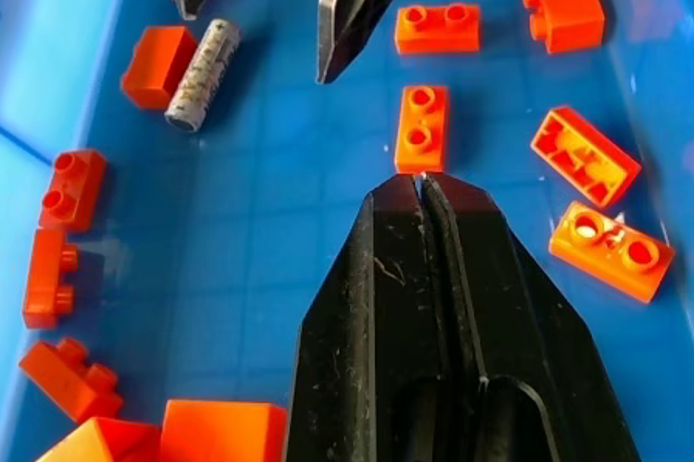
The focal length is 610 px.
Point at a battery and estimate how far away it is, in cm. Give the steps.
Position in the image: (219, 42)
Edge pixels: (178, 128), (227, 22)
Span in the image = √((227 - 178)² + (128 - 22)²) = 117 px
Real span ≈ 4.7 cm
Depth = focal length × real span / span in the image = 610 × 4.7 / 117 = 24.5 cm
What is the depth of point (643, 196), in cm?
18.2
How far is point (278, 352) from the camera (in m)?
0.188
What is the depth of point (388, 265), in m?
0.069
